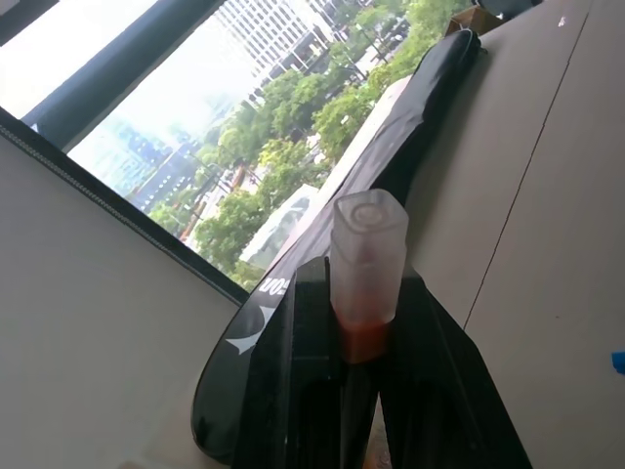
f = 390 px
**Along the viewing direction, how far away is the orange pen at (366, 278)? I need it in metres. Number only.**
0.063

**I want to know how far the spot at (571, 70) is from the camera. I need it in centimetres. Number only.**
35.7

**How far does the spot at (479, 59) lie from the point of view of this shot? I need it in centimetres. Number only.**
53.4

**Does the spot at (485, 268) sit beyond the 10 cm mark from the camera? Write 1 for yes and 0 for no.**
1

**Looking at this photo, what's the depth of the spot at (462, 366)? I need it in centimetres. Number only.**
6.0

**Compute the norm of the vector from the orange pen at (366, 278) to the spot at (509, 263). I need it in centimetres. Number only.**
24.2

